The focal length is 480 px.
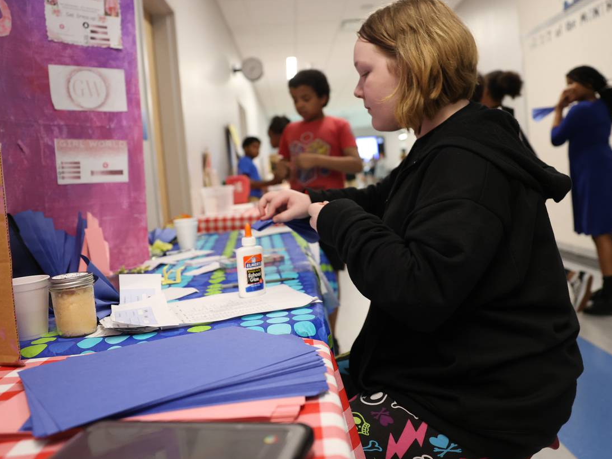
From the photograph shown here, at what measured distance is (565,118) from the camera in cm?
283

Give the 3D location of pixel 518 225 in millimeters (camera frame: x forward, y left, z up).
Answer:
(738, -334, 7)

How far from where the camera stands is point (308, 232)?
116cm

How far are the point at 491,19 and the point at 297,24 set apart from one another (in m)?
2.44

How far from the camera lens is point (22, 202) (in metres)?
1.18

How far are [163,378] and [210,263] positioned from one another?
880 millimetres

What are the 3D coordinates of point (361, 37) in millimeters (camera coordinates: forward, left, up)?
(928, -109, 374)

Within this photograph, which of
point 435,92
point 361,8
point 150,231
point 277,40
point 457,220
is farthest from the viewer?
point 277,40

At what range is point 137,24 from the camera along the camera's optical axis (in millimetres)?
2386

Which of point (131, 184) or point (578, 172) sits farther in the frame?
point (578, 172)

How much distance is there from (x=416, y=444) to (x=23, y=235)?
0.91m

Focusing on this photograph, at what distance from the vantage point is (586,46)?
3563 millimetres

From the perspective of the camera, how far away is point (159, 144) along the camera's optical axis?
11.0 feet

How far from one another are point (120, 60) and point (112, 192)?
1.25ft

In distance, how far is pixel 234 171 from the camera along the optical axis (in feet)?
19.1

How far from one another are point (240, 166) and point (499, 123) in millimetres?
4611

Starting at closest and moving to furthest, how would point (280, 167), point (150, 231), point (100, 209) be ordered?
point (100, 209) < point (150, 231) < point (280, 167)

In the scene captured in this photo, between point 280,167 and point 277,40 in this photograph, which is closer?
point 280,167

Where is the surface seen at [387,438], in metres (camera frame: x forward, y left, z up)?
(0.78, -0.13, -0.33)

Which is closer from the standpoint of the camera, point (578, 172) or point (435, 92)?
point (435, 92)

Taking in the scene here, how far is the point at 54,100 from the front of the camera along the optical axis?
1.27 m

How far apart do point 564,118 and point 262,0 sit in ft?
12.1

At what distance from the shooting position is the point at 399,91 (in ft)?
2.89
